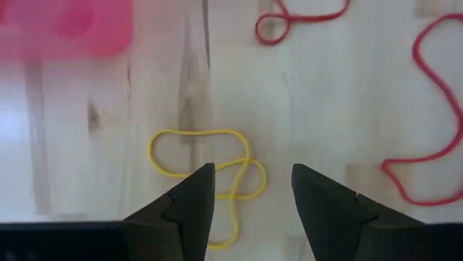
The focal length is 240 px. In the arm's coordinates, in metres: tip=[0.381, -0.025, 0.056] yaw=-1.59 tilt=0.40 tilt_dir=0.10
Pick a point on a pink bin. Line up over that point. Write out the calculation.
Pink bin: pixel (52, 29)
Going straight down, the gripper lands at: (252, 165)
Offset right in the picture ≈ -0.143 m
Offset up in the picture ≈ 0.097 m
Picture right, in the arm's axes = (cos(yaw), sin(yaw)) = (cos(-1.59), sin(-1.59)) = (-0.019, -1.000)
Picture up, in the arm's axes = (-sin(yaw), cos(yaw)) = (1.000, -0.019)
Move = offset right × picture right + offset up × picture up = -0.143 × (-0.019, -1.000) + 0.097 × (1.000, -0.019) = (0.100, 0.141) m
Goal = tip + move = (0.381, -0.025) + (0.100, 0.141) = (0.481, 0.116) m
Length of the move = √(0.100² + 0.141²) = 0.173 m
Lined up before moving (within 0.02 m)? 0.173 ≥ 0.02, so no
